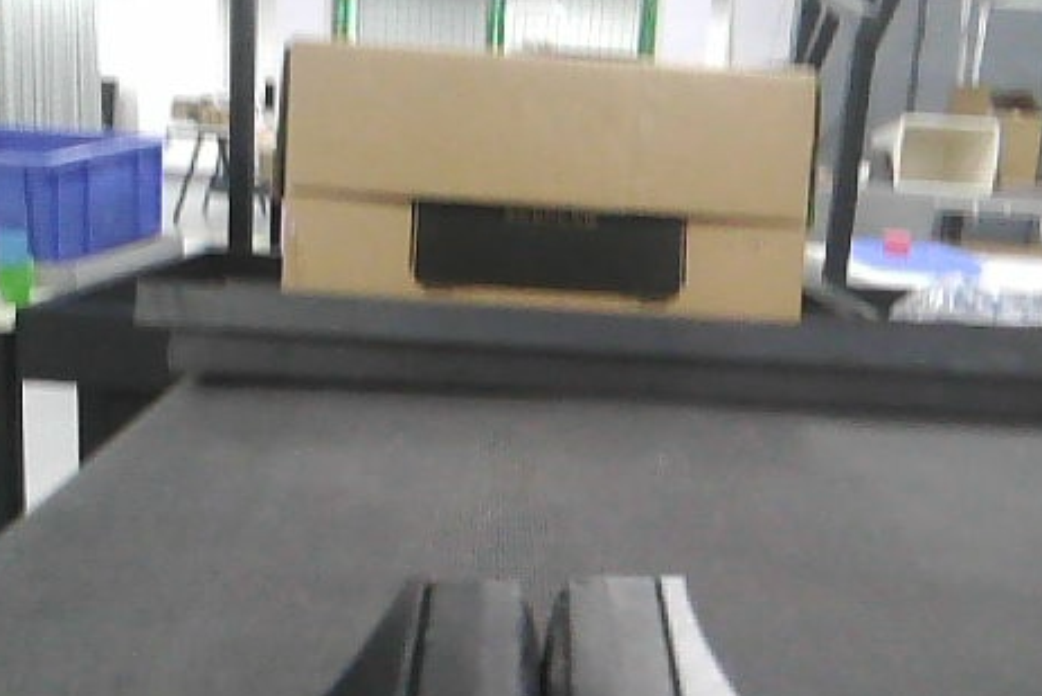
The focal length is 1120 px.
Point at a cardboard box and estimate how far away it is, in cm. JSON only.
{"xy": [548, 183], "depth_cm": 94.5}
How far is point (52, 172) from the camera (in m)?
1.423
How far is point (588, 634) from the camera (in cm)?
10.0
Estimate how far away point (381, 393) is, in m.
0.940
